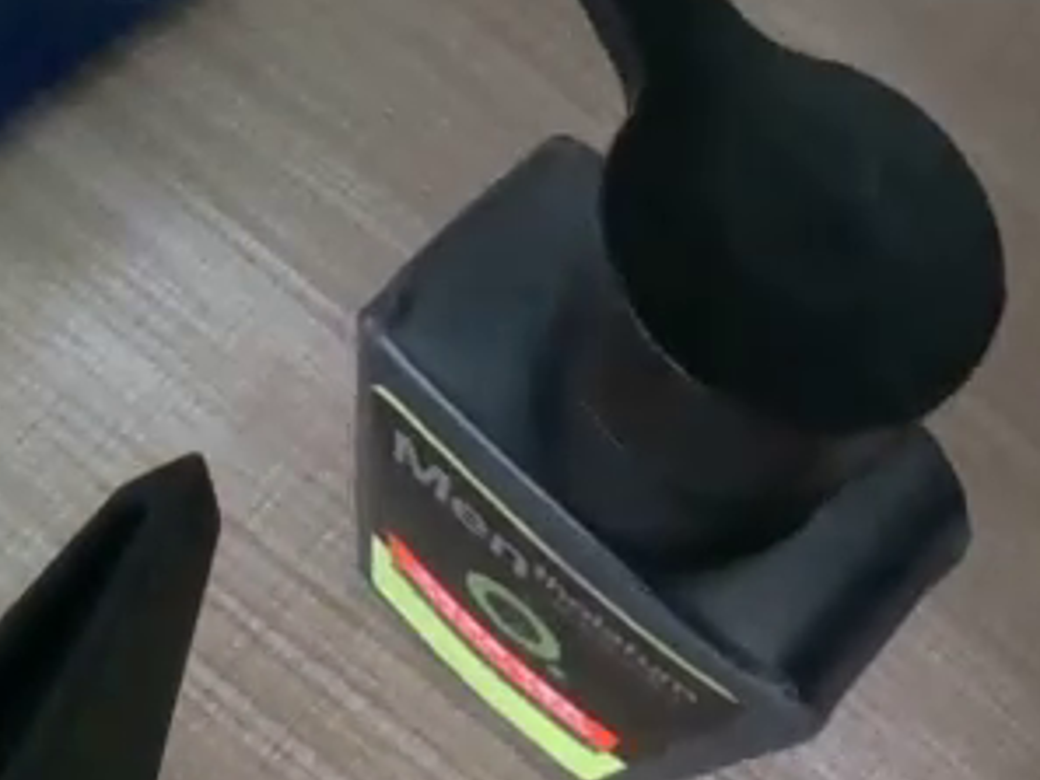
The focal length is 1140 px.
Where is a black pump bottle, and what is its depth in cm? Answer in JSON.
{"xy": [681, 334], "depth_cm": 7.8}
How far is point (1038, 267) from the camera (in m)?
0.25
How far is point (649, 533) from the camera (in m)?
0.10
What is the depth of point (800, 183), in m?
0.08
